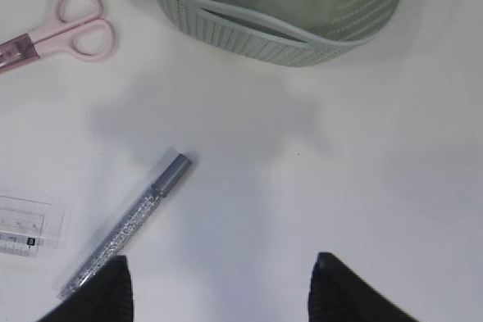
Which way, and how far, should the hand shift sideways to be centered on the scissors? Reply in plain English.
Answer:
About 0.109 metres to the left.
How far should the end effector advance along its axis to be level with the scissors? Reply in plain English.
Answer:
Approx. 0.203 metres.
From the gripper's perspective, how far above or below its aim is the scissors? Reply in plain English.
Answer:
About 0.049 metres up.
